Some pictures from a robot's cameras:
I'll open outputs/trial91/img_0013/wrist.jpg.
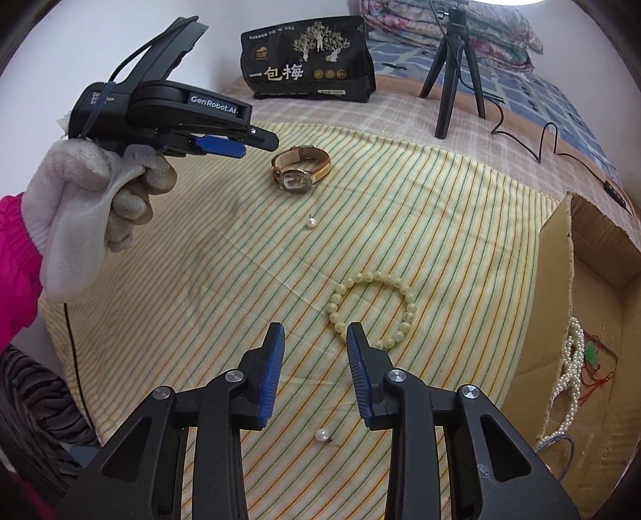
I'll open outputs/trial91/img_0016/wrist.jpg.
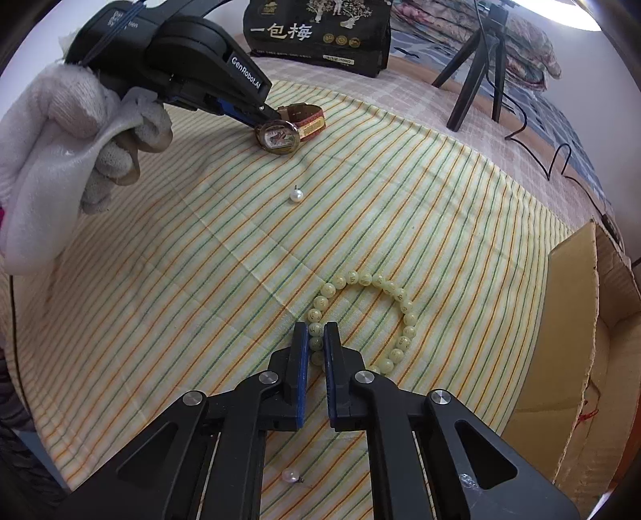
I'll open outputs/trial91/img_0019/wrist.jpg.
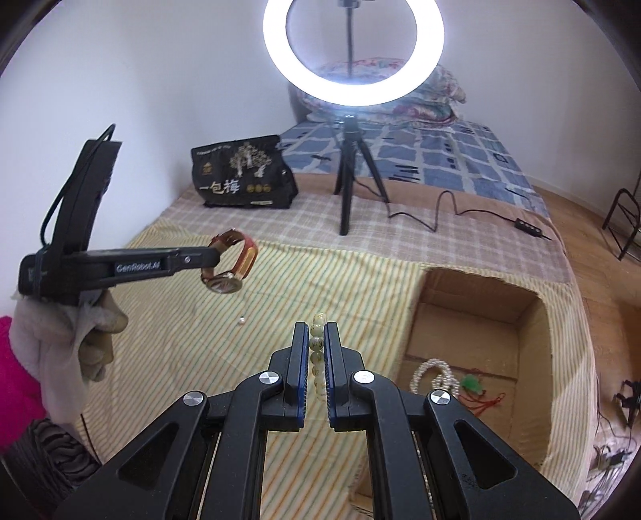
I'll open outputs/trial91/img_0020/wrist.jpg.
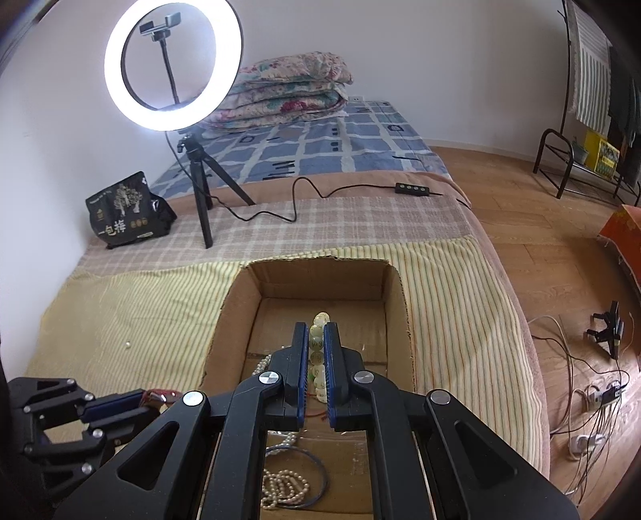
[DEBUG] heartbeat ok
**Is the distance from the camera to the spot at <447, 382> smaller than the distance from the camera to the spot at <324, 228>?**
yep

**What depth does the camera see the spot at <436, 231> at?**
359 millimetres

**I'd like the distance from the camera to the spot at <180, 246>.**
425 millimetres

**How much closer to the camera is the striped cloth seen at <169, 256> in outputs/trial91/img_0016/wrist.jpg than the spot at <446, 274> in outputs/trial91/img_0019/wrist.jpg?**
116 millimetres

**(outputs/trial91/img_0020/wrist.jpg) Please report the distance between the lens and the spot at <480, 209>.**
897 millimetres

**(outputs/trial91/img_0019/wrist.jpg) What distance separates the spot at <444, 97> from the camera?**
732 millimetres

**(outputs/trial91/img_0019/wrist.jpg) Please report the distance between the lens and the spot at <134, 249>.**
123 millimetres

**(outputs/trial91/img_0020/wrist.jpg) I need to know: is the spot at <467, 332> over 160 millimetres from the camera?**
yep

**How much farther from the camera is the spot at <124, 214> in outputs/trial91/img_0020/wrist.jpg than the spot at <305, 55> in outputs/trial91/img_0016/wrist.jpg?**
154 millimetres

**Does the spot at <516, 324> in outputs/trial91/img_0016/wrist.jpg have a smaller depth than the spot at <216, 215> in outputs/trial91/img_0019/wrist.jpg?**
yep

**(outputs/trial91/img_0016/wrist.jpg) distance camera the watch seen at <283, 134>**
167 millimetres

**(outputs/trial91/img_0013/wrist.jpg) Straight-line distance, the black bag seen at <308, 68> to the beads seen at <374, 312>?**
386 millimetres

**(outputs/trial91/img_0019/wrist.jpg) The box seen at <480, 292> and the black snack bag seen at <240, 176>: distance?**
474 millimetres

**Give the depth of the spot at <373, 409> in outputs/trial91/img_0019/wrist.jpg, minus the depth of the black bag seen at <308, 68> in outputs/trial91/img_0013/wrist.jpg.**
-242 millimetres

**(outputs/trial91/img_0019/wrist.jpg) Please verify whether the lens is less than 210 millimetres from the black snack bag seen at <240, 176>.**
nope

